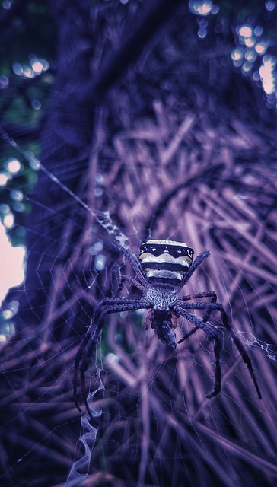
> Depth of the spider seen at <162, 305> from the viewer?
63 millimeters
